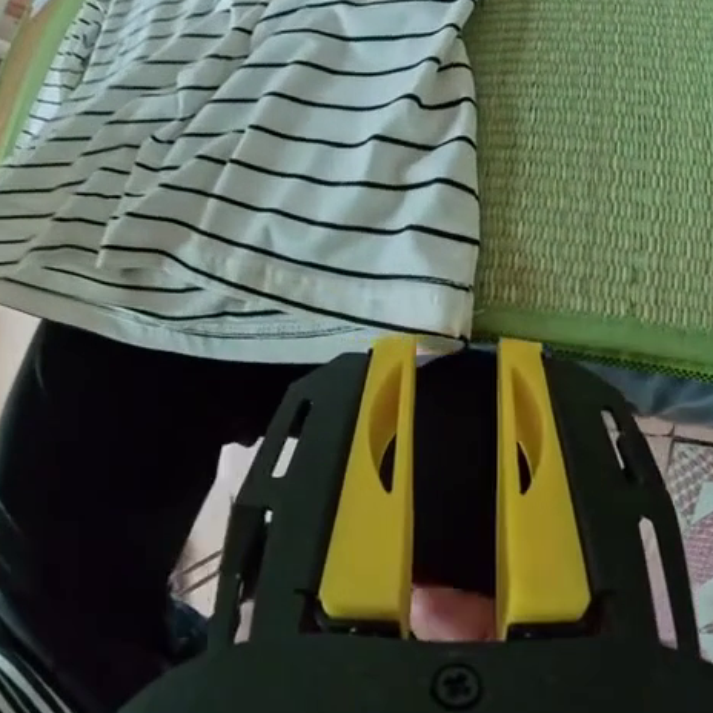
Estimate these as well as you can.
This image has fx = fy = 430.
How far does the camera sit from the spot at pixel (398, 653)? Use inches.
1.9in.
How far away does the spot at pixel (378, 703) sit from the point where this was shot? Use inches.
1.7in.
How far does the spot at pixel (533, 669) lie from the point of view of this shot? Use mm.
43mm.
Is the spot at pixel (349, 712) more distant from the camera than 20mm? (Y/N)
Y.
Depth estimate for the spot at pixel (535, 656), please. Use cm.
4.5cm.
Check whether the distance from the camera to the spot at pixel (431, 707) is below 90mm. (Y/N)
Y.
